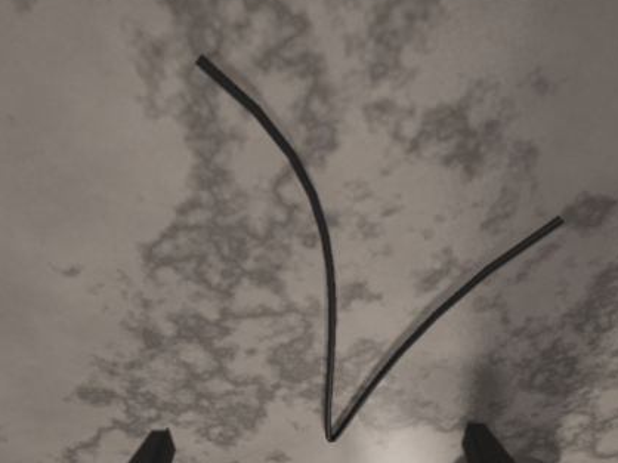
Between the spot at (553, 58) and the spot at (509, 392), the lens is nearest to the spot at (553, 58).
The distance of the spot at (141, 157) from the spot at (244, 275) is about 7.9 centimeters.
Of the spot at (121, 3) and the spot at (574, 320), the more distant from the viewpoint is the spot at (574, 320).
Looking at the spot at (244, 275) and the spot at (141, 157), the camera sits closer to the spot at (141, 157).
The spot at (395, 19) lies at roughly 17.7 centimeters from the camera.
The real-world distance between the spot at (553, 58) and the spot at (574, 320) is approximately 16.3 centimeters.
